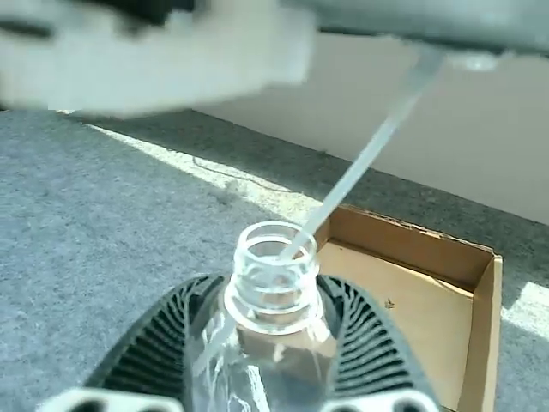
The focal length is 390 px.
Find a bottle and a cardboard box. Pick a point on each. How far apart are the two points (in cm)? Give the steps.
Bottle: at (269, 365), depth ≈ 10.1 cm
Cardboard box: at (437, 282), depth ≈ 33.9 cm
Gap across the image ≈ 14.0 cm
Depth gap = 33.9 - 10.1 = 23.8 cm
Total distance = √(gap across the image² + depth gap²) = √(14.0² + 23.8²) = 27.6 cm
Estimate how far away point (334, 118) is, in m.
0.509
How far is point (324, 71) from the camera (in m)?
0.488
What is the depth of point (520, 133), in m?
0.402
